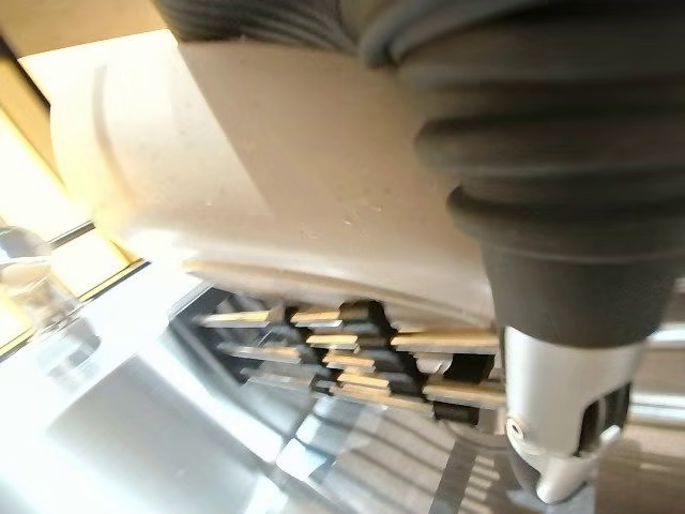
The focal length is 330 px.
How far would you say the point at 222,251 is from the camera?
0.10 metres

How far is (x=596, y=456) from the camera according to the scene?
8.1 cm

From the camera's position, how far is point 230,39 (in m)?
0.08

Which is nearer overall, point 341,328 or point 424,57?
point 424,57

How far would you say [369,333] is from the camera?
0.12 m

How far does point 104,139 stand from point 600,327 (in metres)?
0.14

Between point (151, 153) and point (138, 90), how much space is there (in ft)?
0.06

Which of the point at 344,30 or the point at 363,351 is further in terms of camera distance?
the point at 363,351

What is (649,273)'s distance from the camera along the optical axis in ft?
0.20

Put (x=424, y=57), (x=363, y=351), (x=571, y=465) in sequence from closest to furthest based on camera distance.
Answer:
(x=424, y=57) → (x=571, y=465) → (x=363, y=351)

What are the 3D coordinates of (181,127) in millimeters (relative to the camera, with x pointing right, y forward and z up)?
(-48, 96, 43)

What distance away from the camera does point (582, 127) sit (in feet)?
0.18

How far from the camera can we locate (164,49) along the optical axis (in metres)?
0.09

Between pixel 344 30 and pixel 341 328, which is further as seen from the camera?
pixel 341 328

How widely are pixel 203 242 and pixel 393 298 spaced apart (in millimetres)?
62

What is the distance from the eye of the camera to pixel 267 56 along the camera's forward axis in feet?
0.27

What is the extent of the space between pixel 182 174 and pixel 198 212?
0.49 inches

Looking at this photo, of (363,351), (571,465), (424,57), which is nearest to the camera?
(424,57)

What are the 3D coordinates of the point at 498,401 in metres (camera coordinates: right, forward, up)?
(0.043, 0.096, -0.036)

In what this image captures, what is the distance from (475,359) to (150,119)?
118 mm

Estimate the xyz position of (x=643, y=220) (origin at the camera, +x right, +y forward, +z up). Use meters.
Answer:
(0.047, 0.053, 0.009)

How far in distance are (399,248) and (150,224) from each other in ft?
0.28

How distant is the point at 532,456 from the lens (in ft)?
0.29
